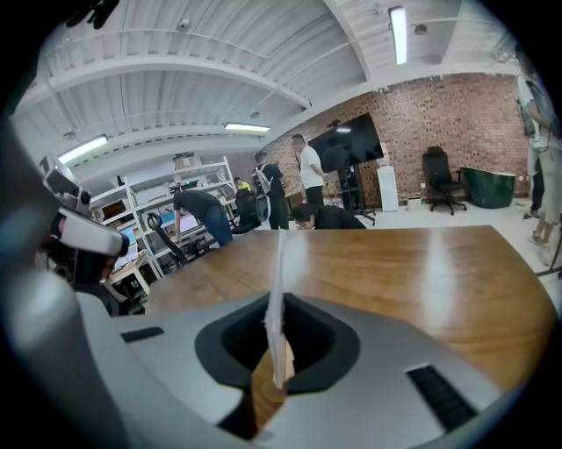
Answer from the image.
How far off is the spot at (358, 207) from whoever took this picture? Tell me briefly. The camera sees the spot at (358, 207) at a depth of 259.0 centimetres.
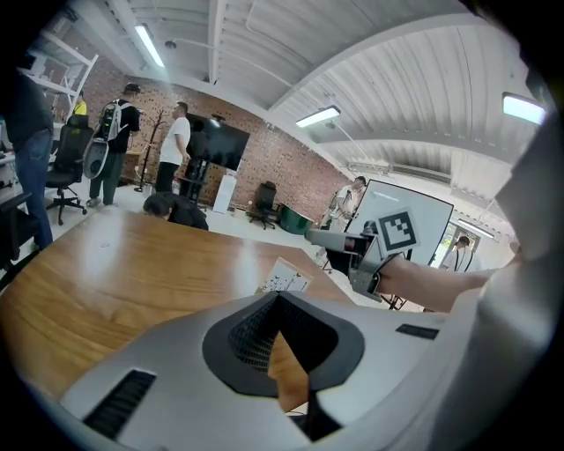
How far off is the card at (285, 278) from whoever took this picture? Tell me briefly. The camera sees the card at (285, 278) at a depth of 29.5 centimetres.
